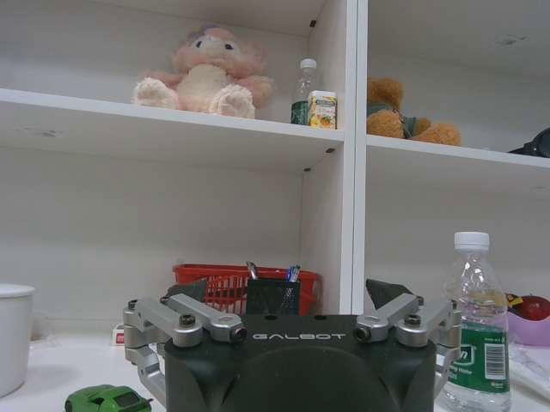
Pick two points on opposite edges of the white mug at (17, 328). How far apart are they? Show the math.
Physical span ≈ 9.8 cm
Edges: (17, 285), (17, 388)
Span in pixels = 388 - 285 = 103 px
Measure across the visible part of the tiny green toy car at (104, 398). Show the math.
Physical span ≈ 6.5 cm
Edges: (67, 398), (143, 398)
Span in pixels = 143 - 67 = 76 px
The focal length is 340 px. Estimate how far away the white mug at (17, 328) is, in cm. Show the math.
Depth = focal length * physical span / span in pixels = 340 * 9.8 / 103 = 32.3 cm
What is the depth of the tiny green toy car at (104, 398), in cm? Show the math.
Depth = focal length * physical span / span in pixels = 340 * 6.5 / 76 = 29.1 cm
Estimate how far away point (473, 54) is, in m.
0.838
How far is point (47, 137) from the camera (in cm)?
59.0
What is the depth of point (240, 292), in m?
0.535
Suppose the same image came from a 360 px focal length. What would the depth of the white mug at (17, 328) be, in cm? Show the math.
Depth = focal length * physical span / span in pixels = 360 * 9.8 / 103 = 34.3 cm
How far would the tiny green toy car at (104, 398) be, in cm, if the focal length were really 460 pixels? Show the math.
Depth = focal length * physical span / span in pixels = 460 * 6.5 / 76 = 39.3 cm
